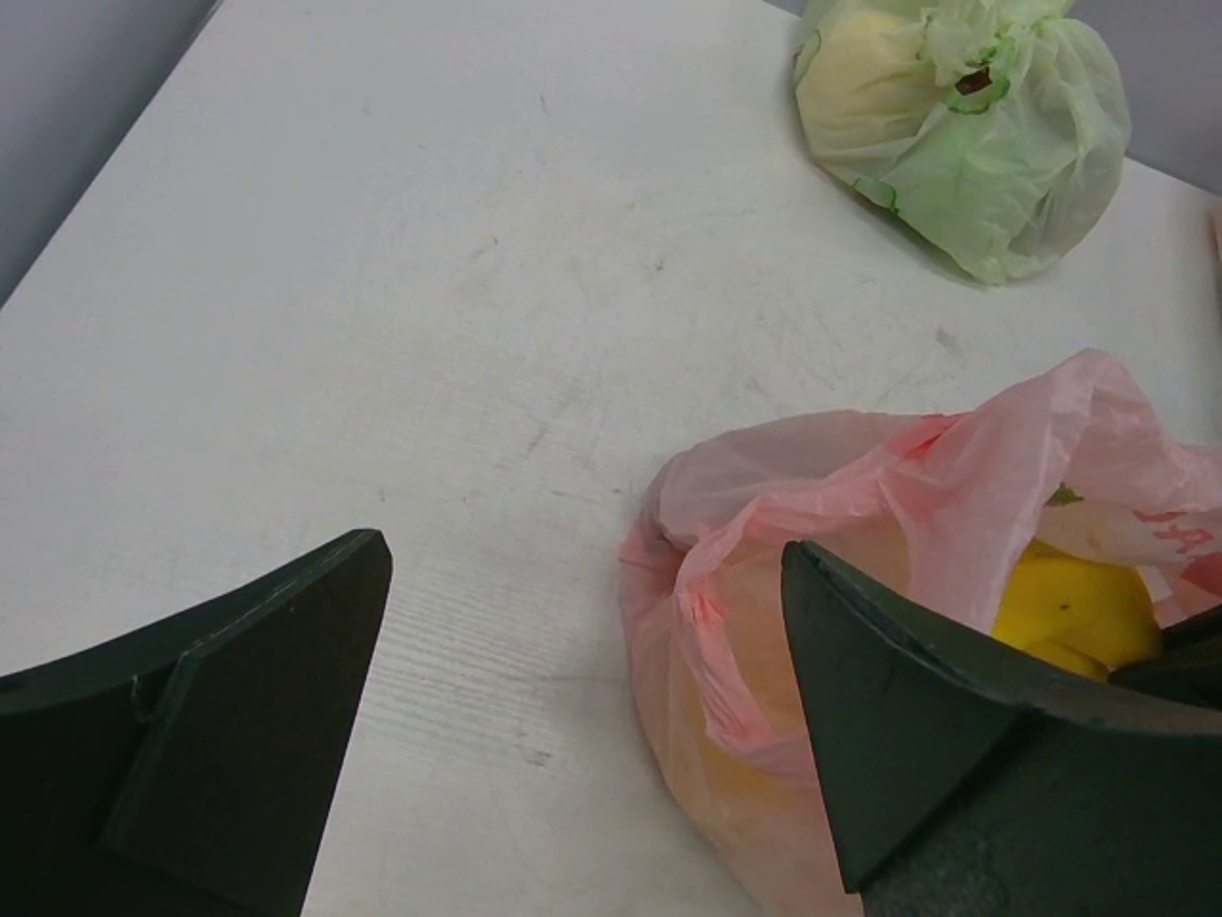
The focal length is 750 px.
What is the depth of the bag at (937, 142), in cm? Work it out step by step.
Actual size ≈ 18.9 cm
Edge pixels: (808, 142), (1127, 142)
Apparent size = 1127 − 808 = 319 px
Distance = focal length × actual size ÷ apparent size = 750 × 18.9 ÷ 319 = 44.4 cm
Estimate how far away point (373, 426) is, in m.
0.355
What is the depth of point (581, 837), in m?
0.311
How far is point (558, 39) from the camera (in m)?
0.488
